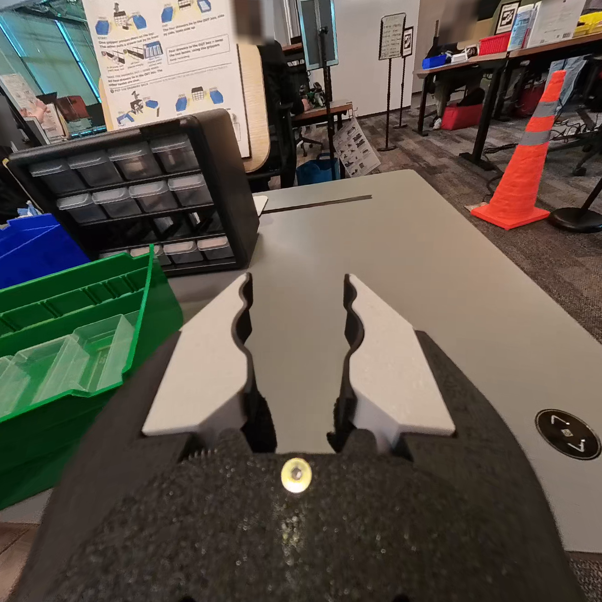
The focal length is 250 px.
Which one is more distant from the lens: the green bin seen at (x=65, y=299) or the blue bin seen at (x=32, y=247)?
blue bin
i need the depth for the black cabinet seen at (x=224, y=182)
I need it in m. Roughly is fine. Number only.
0.36
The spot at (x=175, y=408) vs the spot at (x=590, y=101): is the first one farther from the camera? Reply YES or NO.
NO
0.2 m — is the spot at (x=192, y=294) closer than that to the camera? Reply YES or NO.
NO
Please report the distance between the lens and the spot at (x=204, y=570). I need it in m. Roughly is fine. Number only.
0.04
